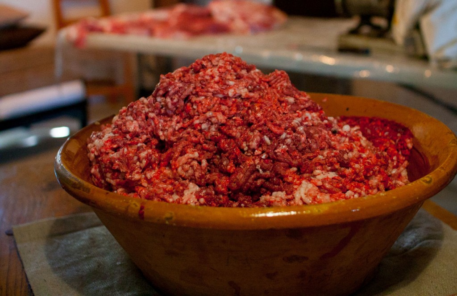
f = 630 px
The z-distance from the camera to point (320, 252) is 0.609 metres.
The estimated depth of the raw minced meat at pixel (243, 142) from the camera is 0.683 metres.
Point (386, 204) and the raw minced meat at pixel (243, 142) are 0.173 metres apart.
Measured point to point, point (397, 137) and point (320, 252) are 0.258 metres apart.
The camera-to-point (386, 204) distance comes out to 0.588 metres.
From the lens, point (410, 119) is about 0.803 metres away.
